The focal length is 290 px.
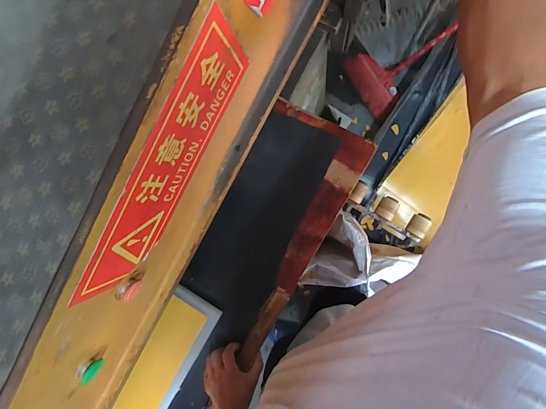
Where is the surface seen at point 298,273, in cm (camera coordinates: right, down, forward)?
(5.5, 14.8, 62.1)

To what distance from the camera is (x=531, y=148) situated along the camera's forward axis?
0.216m

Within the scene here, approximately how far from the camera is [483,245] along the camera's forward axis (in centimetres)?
21.7

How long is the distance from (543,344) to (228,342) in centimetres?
59.0

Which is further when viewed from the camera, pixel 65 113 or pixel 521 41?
pixel 65 113

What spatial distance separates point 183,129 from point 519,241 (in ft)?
1.089

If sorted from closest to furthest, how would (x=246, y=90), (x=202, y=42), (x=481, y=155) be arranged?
1. (x=481, y=155)
2. (x=202, y=42)
3. (x=246, y=90)

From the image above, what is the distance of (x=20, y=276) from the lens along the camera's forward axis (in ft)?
1.108

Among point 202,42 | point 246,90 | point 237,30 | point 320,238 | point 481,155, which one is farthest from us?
point 320,238

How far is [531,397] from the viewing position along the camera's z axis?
5.71 inches

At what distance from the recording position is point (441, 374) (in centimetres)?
18.5

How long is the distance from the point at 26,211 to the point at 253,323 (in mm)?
454

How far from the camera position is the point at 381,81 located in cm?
131.8

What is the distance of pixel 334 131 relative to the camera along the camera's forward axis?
587 millimetres

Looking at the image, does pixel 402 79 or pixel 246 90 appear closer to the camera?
pixel 246 90

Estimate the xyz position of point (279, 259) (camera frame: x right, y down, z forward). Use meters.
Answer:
(0.015, 0.117, 0.623)

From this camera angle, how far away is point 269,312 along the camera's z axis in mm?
605

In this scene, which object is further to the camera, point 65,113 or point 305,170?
point 305,170

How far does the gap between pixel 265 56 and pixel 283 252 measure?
375 millimetres

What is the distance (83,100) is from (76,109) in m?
0.013

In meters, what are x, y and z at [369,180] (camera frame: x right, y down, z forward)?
(0.401, -0.099, 1.204)

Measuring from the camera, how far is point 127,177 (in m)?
0.298

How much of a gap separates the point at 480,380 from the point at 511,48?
0.900ft
